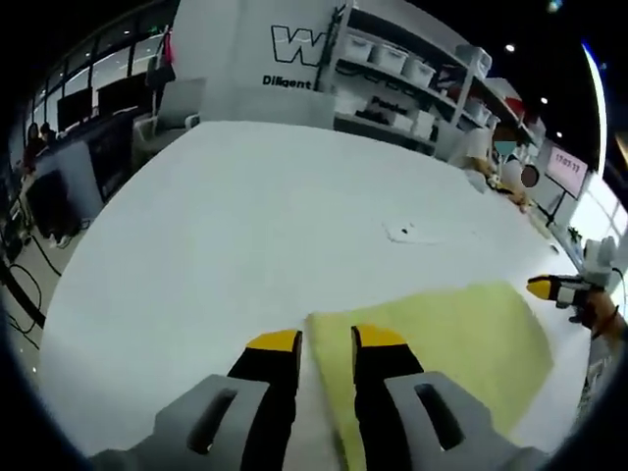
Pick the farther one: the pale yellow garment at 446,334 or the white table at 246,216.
The white table
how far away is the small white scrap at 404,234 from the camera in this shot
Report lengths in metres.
0.296 m
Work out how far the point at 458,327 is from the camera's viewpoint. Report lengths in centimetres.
17.5 cm
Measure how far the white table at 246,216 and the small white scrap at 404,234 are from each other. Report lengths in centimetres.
22.6 cm
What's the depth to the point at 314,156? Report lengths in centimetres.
46.4 cm
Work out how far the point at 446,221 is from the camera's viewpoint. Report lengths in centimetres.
36.8 cm
